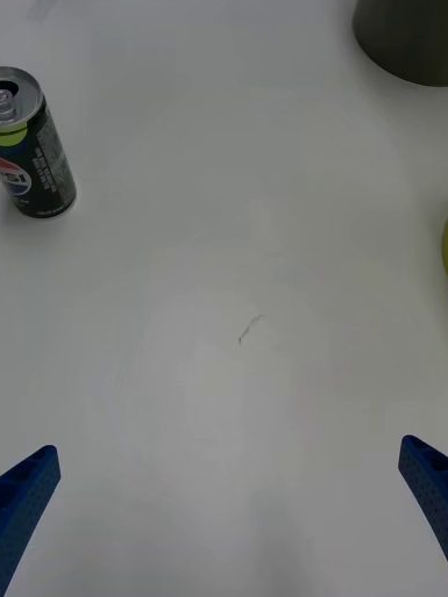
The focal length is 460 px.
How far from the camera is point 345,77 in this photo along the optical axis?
0.481 metres

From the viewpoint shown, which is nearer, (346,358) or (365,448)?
(365,448)

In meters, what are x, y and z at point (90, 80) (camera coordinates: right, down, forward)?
(-0.125, -0.203, 0.437)

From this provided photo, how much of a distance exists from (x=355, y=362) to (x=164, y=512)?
17.9 centimetres

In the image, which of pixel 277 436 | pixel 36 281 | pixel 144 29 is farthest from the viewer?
pixel 144 29

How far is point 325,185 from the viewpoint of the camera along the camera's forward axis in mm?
422

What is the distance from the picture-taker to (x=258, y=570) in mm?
285

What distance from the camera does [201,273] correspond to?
0.368 meters

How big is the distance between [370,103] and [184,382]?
0.343 meters

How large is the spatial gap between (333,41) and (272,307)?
323 millimetres

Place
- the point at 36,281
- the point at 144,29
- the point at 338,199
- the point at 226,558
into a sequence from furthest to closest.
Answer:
1. the point at 144,29
2. the point at 338,199
3. the point at 36,281
4. the point at 226,558

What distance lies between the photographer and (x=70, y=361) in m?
0.327

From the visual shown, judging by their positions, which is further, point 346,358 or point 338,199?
point 338,199

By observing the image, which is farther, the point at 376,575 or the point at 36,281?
the point at 36,281

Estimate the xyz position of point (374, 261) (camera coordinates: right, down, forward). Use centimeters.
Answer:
(12.9, -3.1, 39.5)

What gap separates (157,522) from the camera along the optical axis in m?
0.290

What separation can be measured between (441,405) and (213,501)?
19.2 cm

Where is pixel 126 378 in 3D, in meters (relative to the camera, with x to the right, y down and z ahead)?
(-0.070, 0.057, 0.326)

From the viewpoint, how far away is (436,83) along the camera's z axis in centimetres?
48.8

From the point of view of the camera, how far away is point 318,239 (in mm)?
396

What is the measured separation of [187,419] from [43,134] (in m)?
0.216

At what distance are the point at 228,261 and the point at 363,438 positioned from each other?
0.172 metres

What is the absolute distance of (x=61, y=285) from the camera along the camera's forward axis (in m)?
0.351
